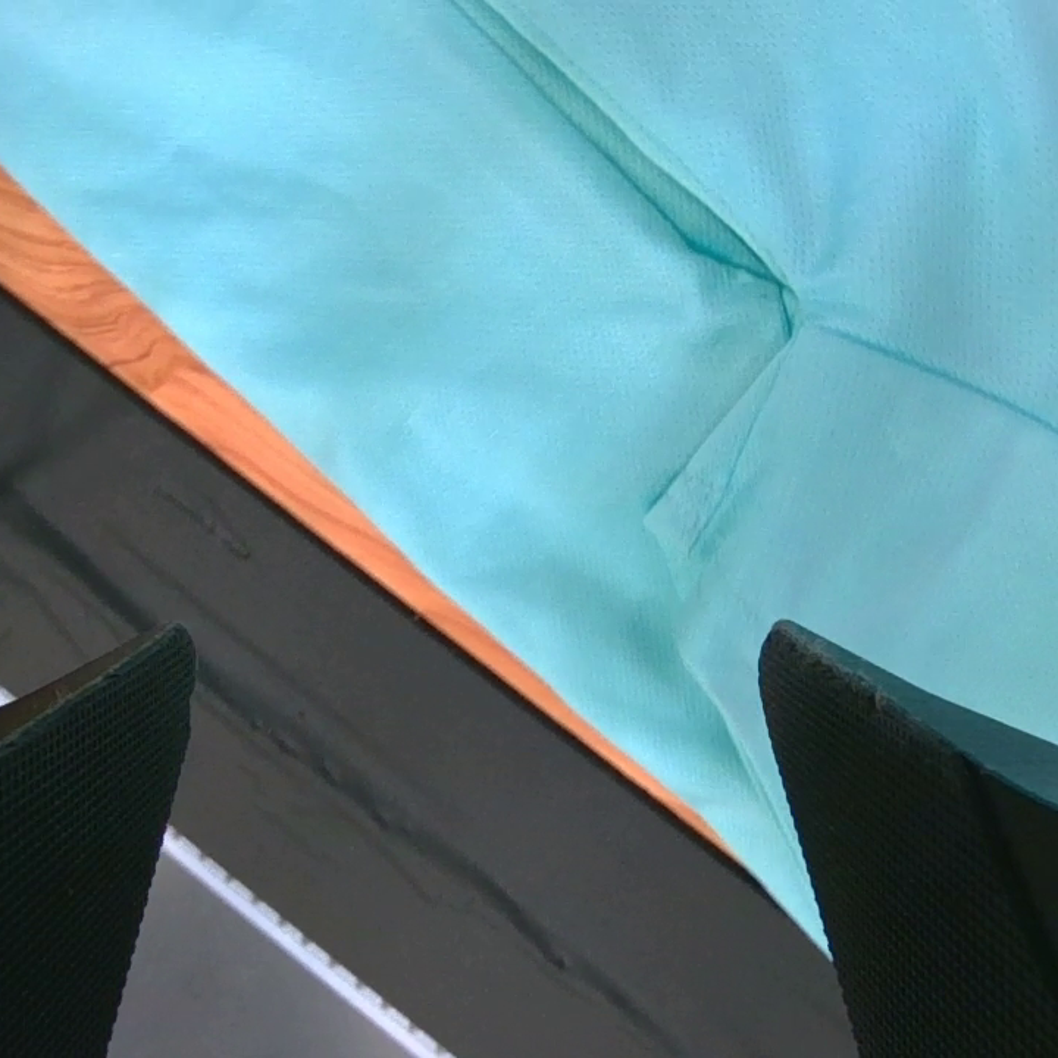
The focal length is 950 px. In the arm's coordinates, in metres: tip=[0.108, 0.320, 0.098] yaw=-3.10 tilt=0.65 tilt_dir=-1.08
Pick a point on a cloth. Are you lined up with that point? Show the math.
Cloth: pixel (860, 318)
Going straight down, the gripper lands at: (599, 496)
Error right in the picture ≈ 0.054 m
Error up in the picture ≈ 0.043 m
Picture right, in the arm's axes = (cos(yaw), sin(yaw)) = (cos(-3.10), sin(-3.10)) = (-0.999, -0.042)
Picture up, in the arm's axes = (-sin(yaw), cos(yaw)) = (0.042, -0.999)
Move = error right · picture right + error up · picture up = 0.054 · (-0.999, -0.042) + 0.043 · (0.042, -0.999) = (-0.052, -0.045) m
Target = tip + move = (0.108, 0.320) + (-0.052, -0.045) = (0.056, 0.275) m
Length of the move = √((-0.052)² + (-0.045)²) = 0.069 m
Lined up (within 0.02 m)? 0.069 ≥ 0.02, so no
